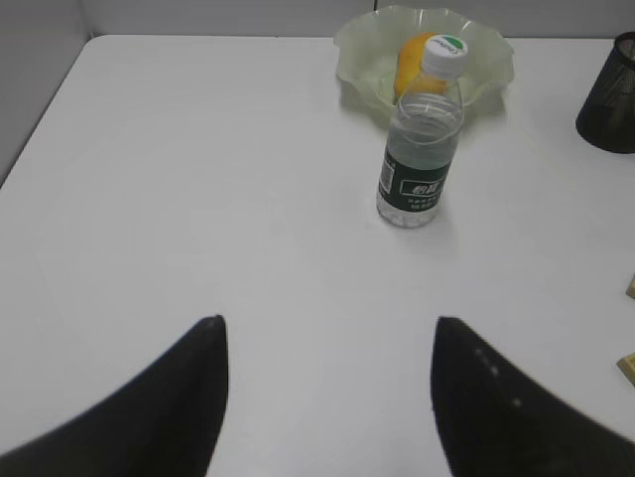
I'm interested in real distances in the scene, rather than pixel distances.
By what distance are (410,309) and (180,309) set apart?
18.5 cm

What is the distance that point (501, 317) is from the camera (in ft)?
1.292

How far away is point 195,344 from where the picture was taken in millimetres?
101

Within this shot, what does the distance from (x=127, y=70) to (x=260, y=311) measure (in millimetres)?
400

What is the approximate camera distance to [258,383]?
1.157ft

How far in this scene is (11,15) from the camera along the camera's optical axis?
492 mm

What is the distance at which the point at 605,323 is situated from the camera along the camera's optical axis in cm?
39.2

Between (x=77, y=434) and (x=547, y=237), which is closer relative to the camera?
(x=77, y=434)

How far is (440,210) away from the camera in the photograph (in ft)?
1.549

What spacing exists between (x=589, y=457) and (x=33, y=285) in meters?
0.434

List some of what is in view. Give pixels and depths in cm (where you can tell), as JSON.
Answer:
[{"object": "plate", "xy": [367, 60], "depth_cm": 61.8}, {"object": "water bottle", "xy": [422, 149]}]

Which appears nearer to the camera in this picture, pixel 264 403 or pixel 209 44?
pixel 264 403

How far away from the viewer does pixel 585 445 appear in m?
0.068

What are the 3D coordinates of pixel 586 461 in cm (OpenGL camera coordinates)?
(3.5, -3.1, -6.3)

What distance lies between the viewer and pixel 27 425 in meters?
0.330

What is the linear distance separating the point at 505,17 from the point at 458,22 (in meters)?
0.100

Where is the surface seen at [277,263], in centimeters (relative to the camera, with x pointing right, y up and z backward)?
(-3.5, -3.8, -42.4)

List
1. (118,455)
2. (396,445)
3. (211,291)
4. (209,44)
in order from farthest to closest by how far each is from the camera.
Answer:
(209,44) > (211,291) > (396,445) > (118,455)
